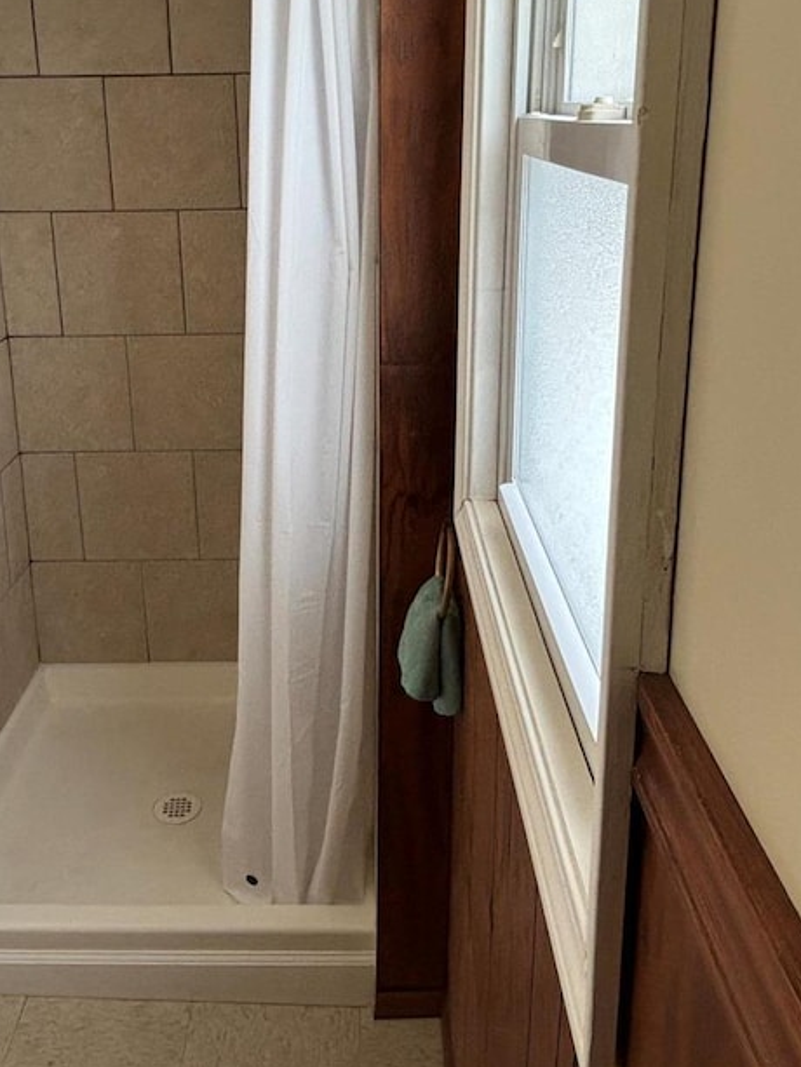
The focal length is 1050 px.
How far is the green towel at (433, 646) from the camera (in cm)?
148.8
